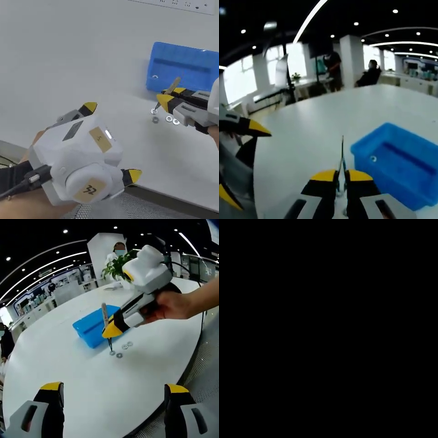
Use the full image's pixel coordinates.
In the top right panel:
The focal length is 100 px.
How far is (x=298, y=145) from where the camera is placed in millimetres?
263

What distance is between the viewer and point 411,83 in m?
1.85

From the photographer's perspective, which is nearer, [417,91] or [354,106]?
[354,106]

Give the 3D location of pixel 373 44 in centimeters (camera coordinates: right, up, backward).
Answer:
(220.5, 350.0, -422.8)

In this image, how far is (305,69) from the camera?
416.5 cm

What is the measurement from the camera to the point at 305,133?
0.32 metres

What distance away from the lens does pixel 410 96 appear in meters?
0.56

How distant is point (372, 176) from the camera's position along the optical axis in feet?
0.43

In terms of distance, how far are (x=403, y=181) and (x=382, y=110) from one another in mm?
331

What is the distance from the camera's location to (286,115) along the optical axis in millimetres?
493

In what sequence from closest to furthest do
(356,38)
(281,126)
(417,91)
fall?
(281,126) → (417,91) → (356,38)

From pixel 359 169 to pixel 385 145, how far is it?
9.4 centimetres

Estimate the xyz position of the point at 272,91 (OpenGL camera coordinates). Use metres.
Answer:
(-0.456, 0.156, -0.734)

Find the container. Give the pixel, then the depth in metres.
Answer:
(402, 161), 0.151 metres

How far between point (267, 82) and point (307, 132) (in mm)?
4315

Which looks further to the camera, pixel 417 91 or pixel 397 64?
pixel 397 64

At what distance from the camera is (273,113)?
21.96 inches

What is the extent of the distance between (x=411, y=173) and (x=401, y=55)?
6.55 m

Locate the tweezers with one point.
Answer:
[343, 153]
